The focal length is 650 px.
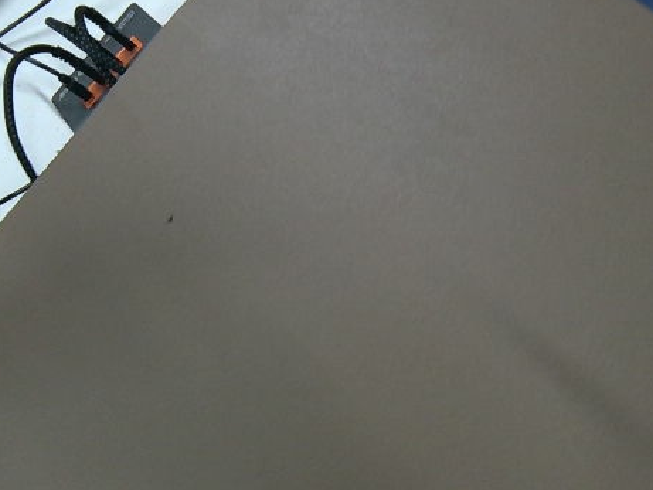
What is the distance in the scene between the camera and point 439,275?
0.937ft

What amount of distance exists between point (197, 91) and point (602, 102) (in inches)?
7.59

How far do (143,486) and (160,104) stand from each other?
19.2 centimetres

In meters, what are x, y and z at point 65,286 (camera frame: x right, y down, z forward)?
(-0.136, 0.022, 0.338)

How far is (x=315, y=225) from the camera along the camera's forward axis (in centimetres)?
30.6

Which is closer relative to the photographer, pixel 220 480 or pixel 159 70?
pixel 220 480

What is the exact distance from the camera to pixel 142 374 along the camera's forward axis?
1.038 feet

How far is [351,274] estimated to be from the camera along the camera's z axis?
29.7 cm

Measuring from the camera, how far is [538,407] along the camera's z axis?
10.38 inches

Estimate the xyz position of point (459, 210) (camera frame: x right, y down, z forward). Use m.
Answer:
(0.058, -0.015, 0.289)

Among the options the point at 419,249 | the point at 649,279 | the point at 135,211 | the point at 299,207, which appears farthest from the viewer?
the point at 135,211

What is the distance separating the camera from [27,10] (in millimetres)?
516

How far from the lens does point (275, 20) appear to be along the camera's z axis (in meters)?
0.33

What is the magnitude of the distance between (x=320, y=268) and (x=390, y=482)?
98mm

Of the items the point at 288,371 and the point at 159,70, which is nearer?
the point at 288,371

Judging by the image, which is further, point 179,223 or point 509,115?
point 179,223

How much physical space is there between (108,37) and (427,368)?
0.31m

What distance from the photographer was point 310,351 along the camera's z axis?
0.968 ft

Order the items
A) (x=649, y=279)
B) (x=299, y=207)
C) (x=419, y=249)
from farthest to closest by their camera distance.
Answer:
(x=299, y=207), (x=419, y=249), (x=649, y=279)

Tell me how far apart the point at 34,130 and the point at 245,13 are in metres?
0.23

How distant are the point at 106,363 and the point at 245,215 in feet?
0.33

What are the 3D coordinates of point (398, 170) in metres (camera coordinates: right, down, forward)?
(0.033, -0.034, 0.300)

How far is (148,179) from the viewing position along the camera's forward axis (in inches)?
13.25
